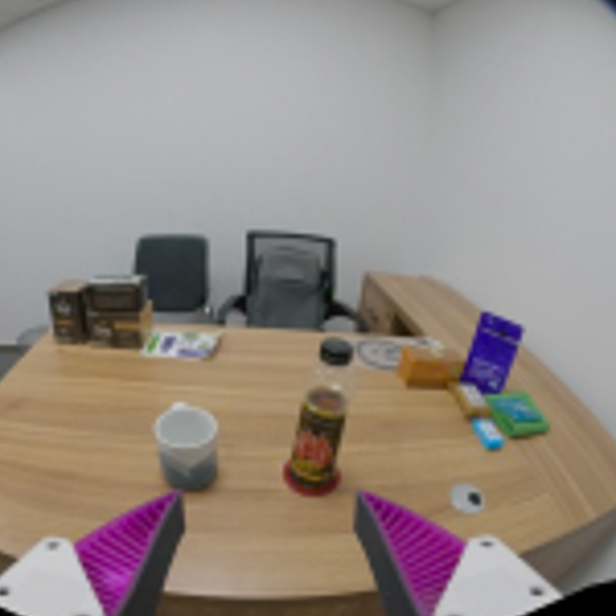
> Which is at less depth: the spot at (297,268) or the long wooden table @ (100,462)?
The long wooden table @ (100,462)
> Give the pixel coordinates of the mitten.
Mitten not found
> Do you have the purple box in sight? (Y/N)
Y
> How far from the camera would you say the dark bottle is?
About 1.5ft
